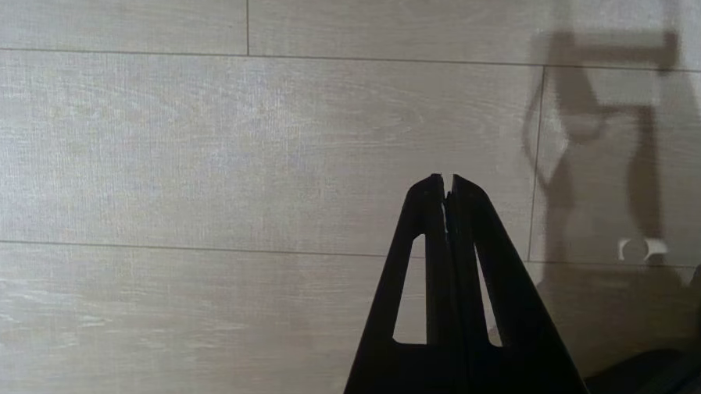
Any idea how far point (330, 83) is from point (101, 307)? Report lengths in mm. approximately 348 millimeters
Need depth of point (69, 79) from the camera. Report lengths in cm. approximately 53.7 centimeters
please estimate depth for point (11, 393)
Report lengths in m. approximately 0.605 meters
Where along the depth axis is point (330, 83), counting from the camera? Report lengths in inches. approximately 19.9 inches
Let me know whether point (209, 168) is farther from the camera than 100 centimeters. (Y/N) N
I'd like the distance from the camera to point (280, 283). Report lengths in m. approximately 0.542 meters
